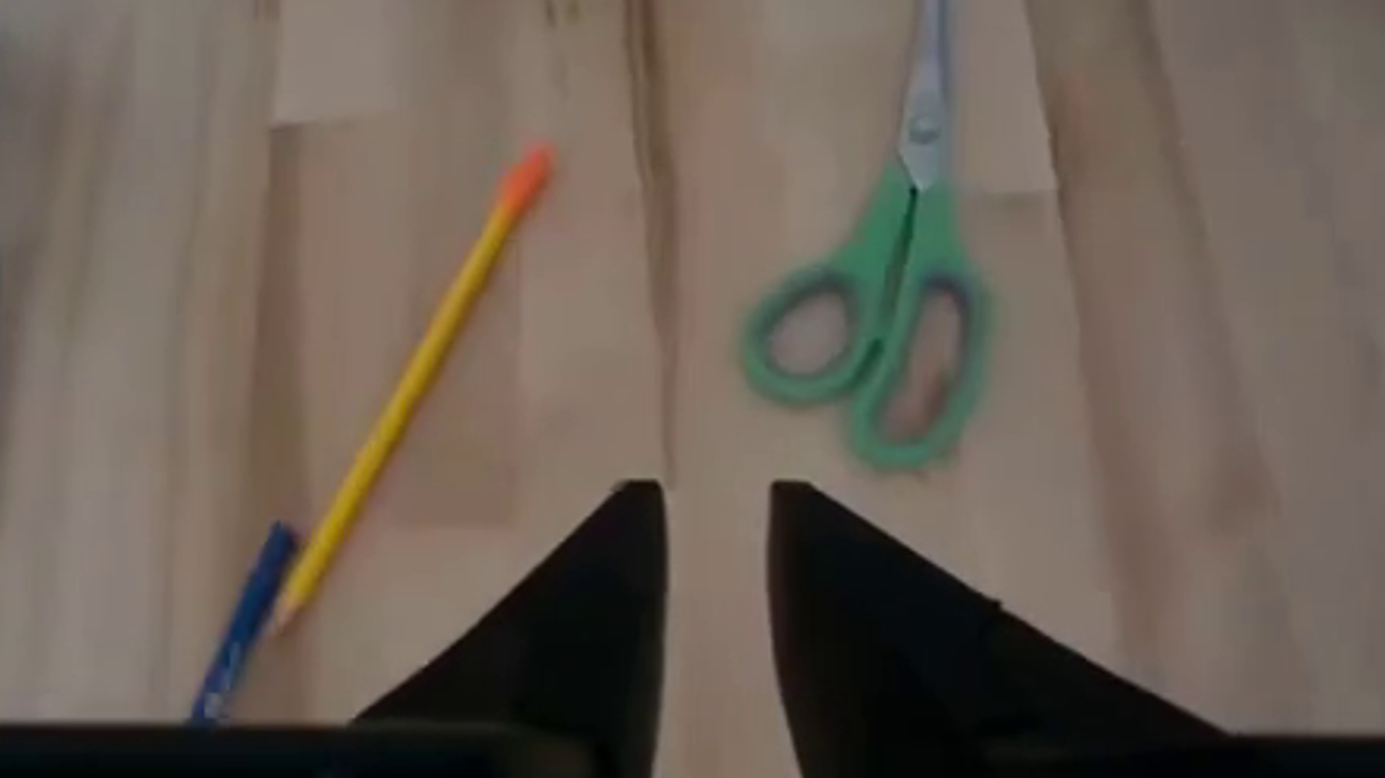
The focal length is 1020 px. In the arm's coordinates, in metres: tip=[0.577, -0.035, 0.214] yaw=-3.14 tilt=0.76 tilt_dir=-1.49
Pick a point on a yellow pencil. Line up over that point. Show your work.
Yellow pencil: at (404, 385)
Going straight down, the gripper lands at: (731, 706)
Error right in the picture ≈ -0.104 m
Error up in the picture ≈ 0.101 m
Picture right, in the arm's axes = (cos(yaw), sin(yaw)) = (cos(-3.14), sin(-3.14)) = (-1.000, -0.002)
Picture up, in the arm's axes = (-sin(yaw), cos(yaw)) = (0.002, -1.000)
Move = error right × picture right + error up × picture up = -0.104 × (-1.000, -0.002) + 0.101 × (0.002, -1.000) = (0.104, -0.101) m
Target = tip + move = (0.577, -0.035) + (0.104, -0.101) = (0.681, -0.136) m
Distance to move = √(0.104² + (-0.101)²) = 0.145 m
Lined up already (within 0.02 m)? 0.145 ≥ 0.02, so no
